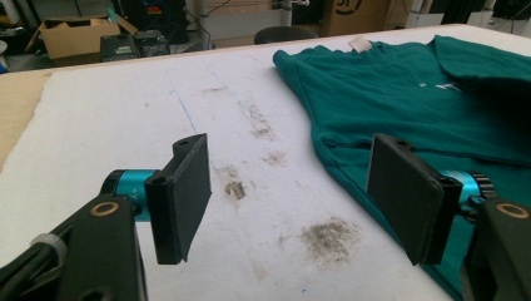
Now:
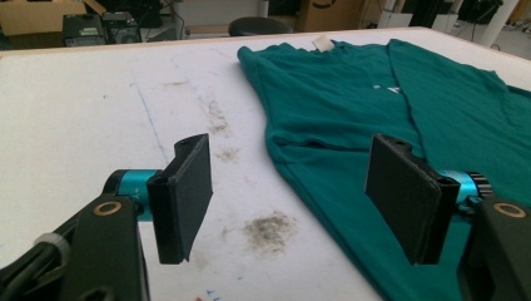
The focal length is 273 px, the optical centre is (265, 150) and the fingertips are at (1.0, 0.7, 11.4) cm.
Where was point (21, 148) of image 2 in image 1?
[73, 156]
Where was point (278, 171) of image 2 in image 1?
[330, 174]
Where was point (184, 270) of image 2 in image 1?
[242, 280]
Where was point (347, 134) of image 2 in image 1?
[400, 134]
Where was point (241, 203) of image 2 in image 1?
[294, 209]
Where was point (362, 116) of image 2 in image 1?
[414, 114]
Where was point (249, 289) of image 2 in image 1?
out of view
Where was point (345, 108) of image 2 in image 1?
[393, 107]
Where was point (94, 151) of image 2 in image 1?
[140, 157]
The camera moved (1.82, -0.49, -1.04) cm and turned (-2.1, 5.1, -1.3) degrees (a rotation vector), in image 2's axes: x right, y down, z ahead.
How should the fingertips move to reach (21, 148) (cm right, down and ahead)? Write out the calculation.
Match in image 1: (73, 156)
Lens distortion: small
With the camera's turn undone = (73, 156) rotated by (2.1, -5.1, 1.3) degrees = (34, 141)
Parallax in x = 34 - 21 = 13 px
Pixels from centre = 34 - 265 = -231 px
Depth = (focal length * move right - pixels from centre * move ahead) / parallax = (273 * 1.82 - (-231) * (-1.04)) / 13 = (496.86 - 240.24) / 13 = 256.62 / 13 = 19.7 cm
Right of the camera ≈ -17.8 cm
Down from the camera ≈ -0.1 cm
Offset = (right, down, depth) - fingertips = (-17.8, -0.1, 19.7) - (1.0, 0.7, 11.4) = (-18.8, -0.8, 8.3) cm
Would the fingertips close on that exact spot? no
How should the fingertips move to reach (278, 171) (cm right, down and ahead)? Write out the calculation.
Match in image 1: (330, 174)
Lens distortion: small
With the camera's turn undone = (330, 174) rotated by (2.1, -5.1, 1.3) degrees = (304, 165)
Parallax in x = 304 - 278 = 26 px
Pixels from centre = 304 - 265 = 39 px
Depth = (focal length * move right - pixels from centre * move ahead) / parallax = (273 * 1.82 - 39 * (-1.04)) / 26 = (496.86 - (-40.56)) / 26 = 537.42 / 26 = 20.7 cm
Right of the camera = (x - centre x) * depth / focal length = (278 - 265) * 20.7 / 273 = 1.0 cm
Down from the camera = (y - centre y) * depth / focal length = (171 - 150) * 20.7 / 273 = 1.6 cm
Offset = (right, down, depth) - fingertips = (1.0, 1.6, 20.7) - (1.0, 0.7, 11.4) = (0.0, 0.9, 9.3) cm
Would the fingertips close on that exact spot? no
